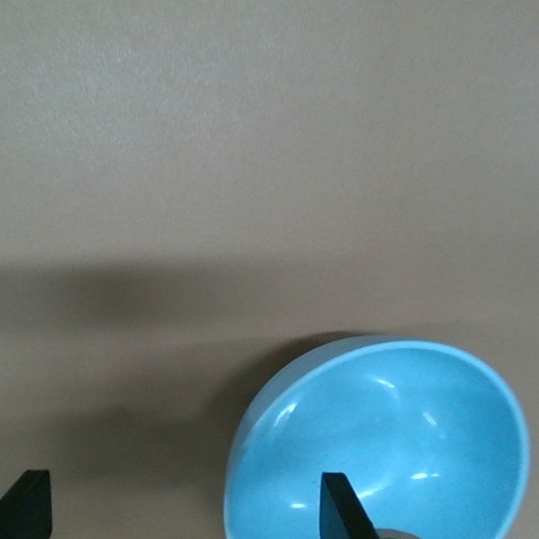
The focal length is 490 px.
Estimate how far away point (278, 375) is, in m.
0.221
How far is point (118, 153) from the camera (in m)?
0.200
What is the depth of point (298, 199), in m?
0.217
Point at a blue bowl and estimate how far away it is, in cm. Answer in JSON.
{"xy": [423, 428], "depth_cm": 23.6}
